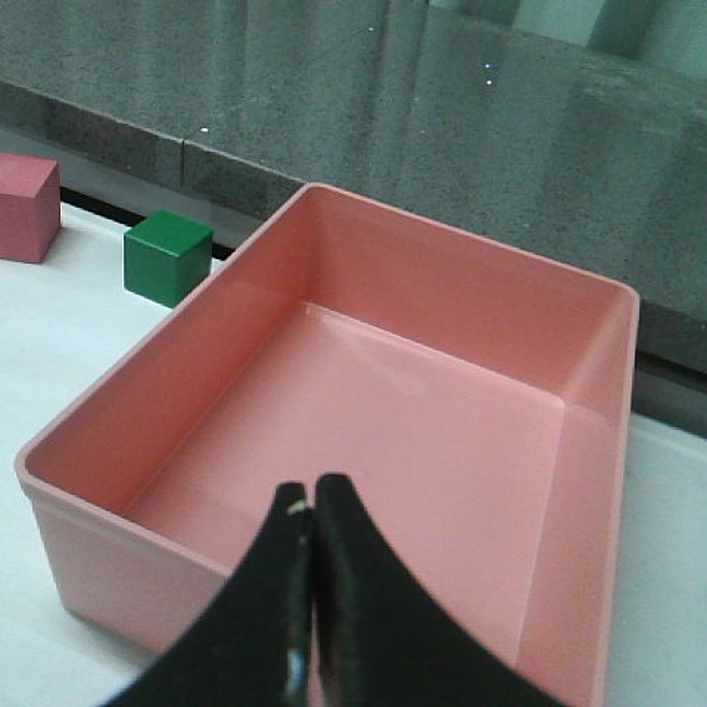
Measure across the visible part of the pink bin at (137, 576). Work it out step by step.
True size ≈ 25.7 cm
Opposite edges: (79, 399), (623, 467)
Apparent size = sqrt((623 - 79)^2 + (467 - 399)^2) = 548 px
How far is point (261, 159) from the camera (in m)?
0.561
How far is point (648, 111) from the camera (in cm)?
82.8
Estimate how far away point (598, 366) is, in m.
0.478
